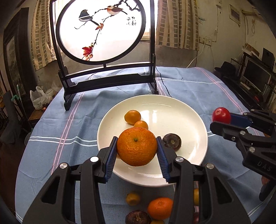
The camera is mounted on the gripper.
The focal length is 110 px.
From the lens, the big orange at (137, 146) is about nine centimetres away.
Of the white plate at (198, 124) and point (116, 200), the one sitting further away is the white plate at (198, 124).
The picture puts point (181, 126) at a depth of twenty-six centimetres.
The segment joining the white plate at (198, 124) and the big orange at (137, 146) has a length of twenty-one centimetres.
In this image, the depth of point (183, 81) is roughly forty-six centimetres.
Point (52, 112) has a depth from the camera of thirty-two centimetres.
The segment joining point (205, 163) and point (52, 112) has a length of fifty-two centimetres.
